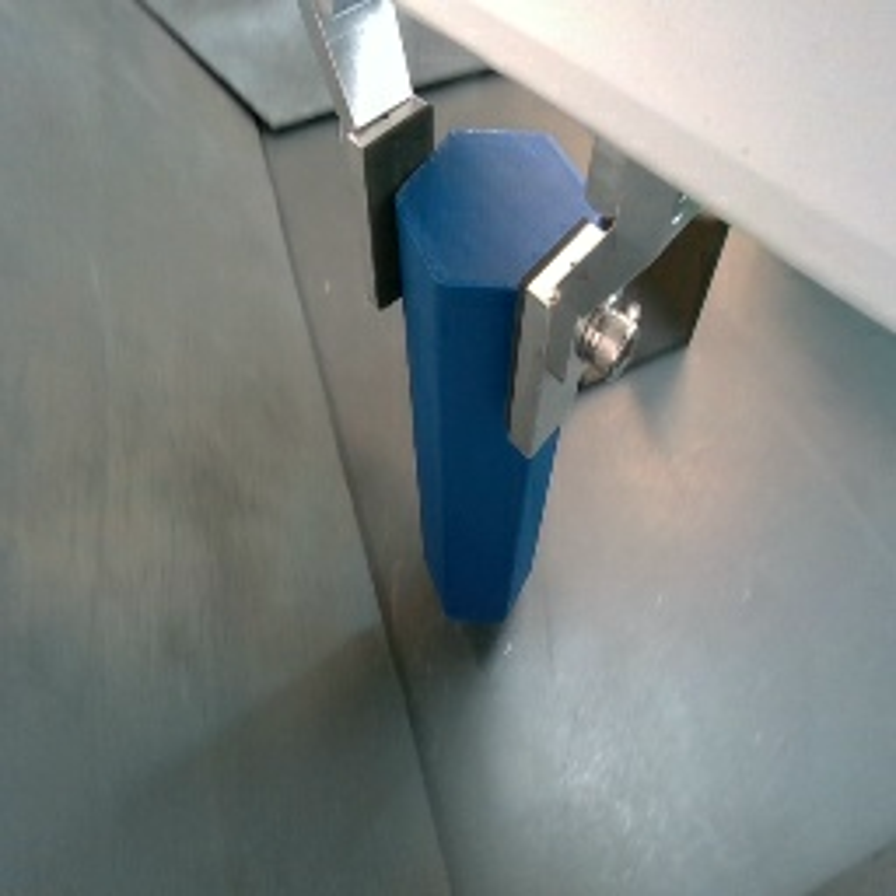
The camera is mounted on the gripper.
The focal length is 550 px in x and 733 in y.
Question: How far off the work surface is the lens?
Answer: 25.4cm

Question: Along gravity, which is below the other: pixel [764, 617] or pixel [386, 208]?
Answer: Pixel [764, 617]

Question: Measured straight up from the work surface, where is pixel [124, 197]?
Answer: 8.4cm

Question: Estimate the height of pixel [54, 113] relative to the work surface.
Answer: 10.6cm

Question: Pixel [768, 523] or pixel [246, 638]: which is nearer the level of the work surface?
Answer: Pixel [768, 523]

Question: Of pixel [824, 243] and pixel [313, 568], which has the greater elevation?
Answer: Pixel [824, 243]

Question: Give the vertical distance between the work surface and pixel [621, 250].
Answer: 18.8cm

